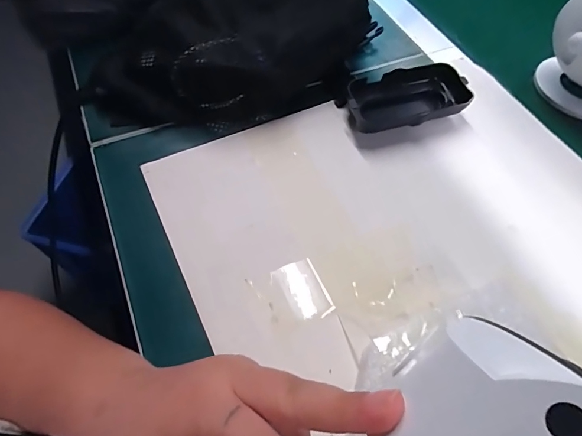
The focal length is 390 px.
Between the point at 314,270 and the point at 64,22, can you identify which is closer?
the point at 314,270

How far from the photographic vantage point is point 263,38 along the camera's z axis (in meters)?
0.319

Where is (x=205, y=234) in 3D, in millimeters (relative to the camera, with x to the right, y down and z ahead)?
(-65, 12, 293)

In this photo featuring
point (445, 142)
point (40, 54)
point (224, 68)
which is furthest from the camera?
point (40, 54)

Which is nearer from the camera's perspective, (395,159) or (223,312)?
(223,312)

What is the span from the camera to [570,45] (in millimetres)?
327

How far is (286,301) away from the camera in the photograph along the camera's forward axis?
0.879 ft

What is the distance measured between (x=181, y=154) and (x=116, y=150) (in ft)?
0.182

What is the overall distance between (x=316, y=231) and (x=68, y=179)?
79.8 centimetres

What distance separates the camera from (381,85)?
0.356 m

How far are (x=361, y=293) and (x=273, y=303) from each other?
62 mm

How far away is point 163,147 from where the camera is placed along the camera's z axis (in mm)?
333

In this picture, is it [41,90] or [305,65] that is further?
[41,90]

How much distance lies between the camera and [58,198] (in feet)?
2.924

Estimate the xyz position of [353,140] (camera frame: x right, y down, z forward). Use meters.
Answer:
(0.056, -0.070, 0.349)

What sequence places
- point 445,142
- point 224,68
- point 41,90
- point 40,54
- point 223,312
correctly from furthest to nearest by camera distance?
point 41,90 → point 40,54 → point 445,142 → point 224,68 → point 223,312

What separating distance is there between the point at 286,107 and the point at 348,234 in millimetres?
140

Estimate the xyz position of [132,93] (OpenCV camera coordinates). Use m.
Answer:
(-0.141, -0.111, 0.343)

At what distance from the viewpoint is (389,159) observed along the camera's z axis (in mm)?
344

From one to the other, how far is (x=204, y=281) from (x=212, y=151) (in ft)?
0.393

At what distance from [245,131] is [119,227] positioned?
0.135 meters

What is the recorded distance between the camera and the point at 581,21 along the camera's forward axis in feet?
1.045

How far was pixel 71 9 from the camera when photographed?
1.174 ft
